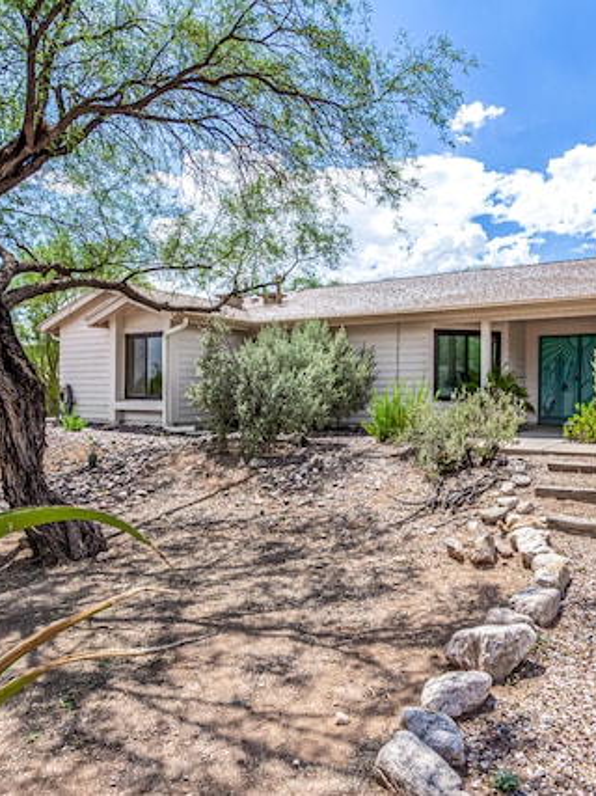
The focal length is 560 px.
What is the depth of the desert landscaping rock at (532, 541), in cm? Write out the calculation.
Edge pixels: (509, 538), (548, 540)
Real size ≈ 33.6 cm
Apparent size = √((548 - 509)² + (540 - 538)²) = 39 px
Depth = focal length · real size / apparent size = 560 · 33.6 / 39 = 482.5 cm
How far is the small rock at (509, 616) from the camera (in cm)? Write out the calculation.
Edge pixels: (484, 618), (532, 620)
Real size ≈ 29.3 cm
Apparent size = √((532 - 484)² + (620 - 618)²) = 48 px
Depth = focal length · real size / apparent size = 560 · 29.3 / 48 = 341.8 cm
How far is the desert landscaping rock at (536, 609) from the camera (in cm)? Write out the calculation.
Edge pixels: (509, 604), (562, 604)
Real size ≈ 32.9 cm
Apparent size = 562 - 509 = 53 px
Depth = focal length · real size / apparent size = 560 · 32.9 / 53 = 347.6 cm
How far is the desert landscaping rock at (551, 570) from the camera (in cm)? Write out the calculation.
Edge pixels: (532, 571), (571, 571)
Real size ≈ 28.0 cm
Apparent size = 571 - 532 = 39 px
Depth = focal length · real size / apparent size = 560 · 28.0 / 39 = 402.1 cm
